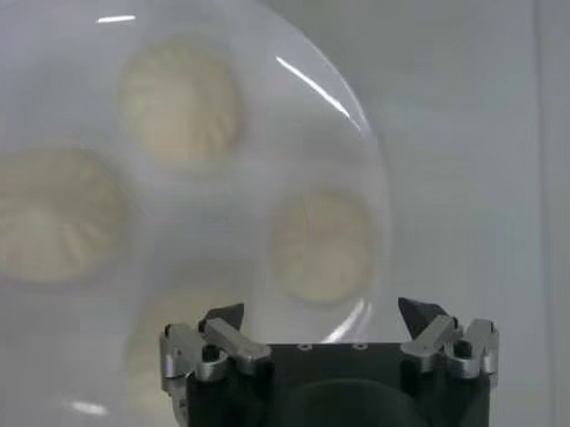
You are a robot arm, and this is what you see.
pixel x=406, y=228 observed depth (centimeters) ... 34
pixel x=148, y=236 z-depth (centimeters) ... 27
farthest of pixel x=525, y=67 and pixel x=214, y=194 ... pixel x=525, y=67
